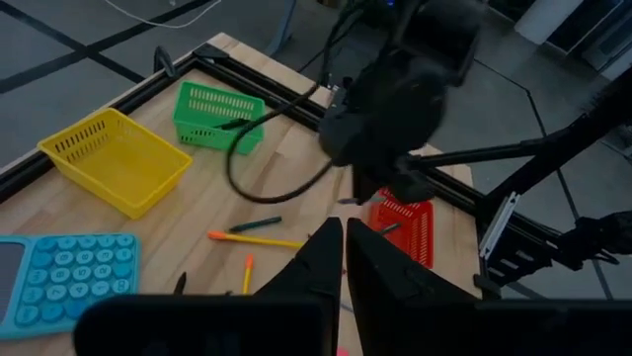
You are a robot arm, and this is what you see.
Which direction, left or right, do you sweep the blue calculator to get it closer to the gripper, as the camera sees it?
right

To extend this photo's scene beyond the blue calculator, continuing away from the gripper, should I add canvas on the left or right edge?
left

